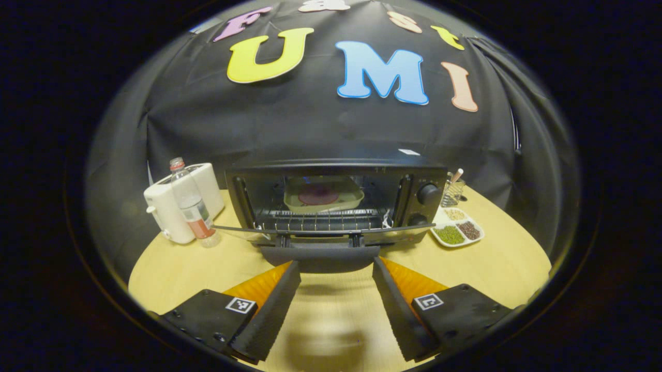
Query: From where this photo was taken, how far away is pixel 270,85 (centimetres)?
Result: That's 45.0 cm.
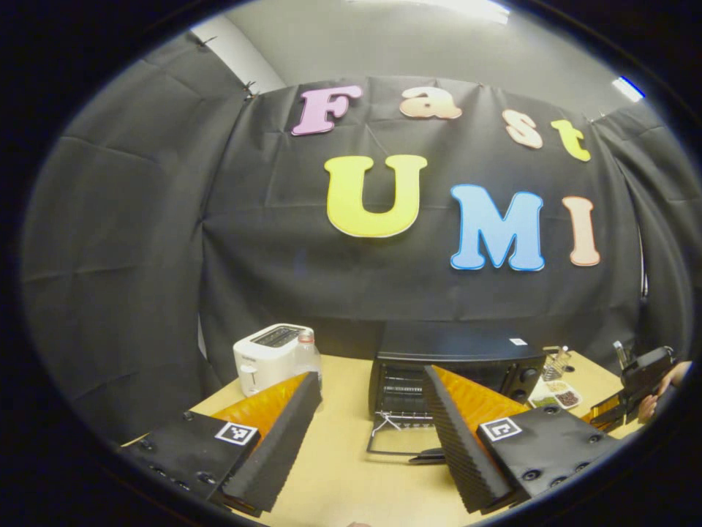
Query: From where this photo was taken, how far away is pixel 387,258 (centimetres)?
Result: That's 74.4 cm.
